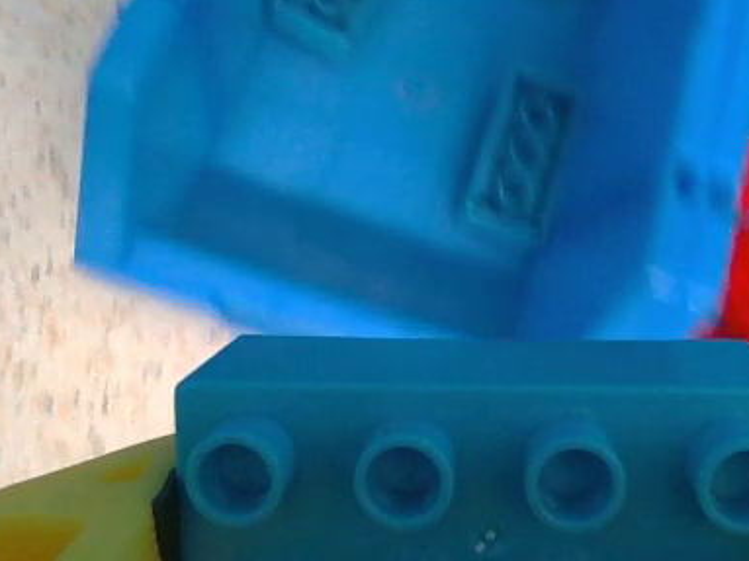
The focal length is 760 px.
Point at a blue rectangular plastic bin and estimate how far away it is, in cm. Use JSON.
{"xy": [417, 88], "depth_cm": 30.9}
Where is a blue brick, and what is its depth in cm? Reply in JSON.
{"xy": [470, 505], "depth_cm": 7.4}
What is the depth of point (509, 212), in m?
0.290
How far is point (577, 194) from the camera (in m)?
0.272
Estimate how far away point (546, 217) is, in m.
0.289
